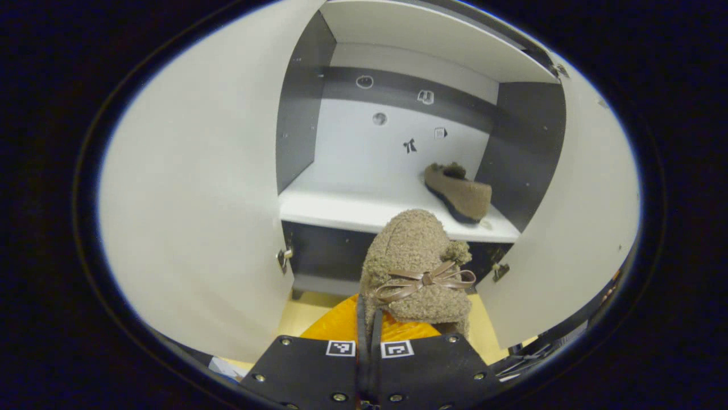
Question: Please compute the straight-line distance between the spot at (392, 118) and the spot at (409, 105).
A: 5.3 centimeters B: 11.1 centimeters C: 7.7 centimeters
Answer: A

Question: Need the farther of the spot at (344, 109) and the spot at (393, 154) from the camera.
A: the spot at (344, 109) B: the spot at (393, 154)
Answer: B

Question: Where along the depth axis is the spot at (353, 94), counting from the camera?
A: 31.7 centimeters B: 21.6 centimeters
Answer: A

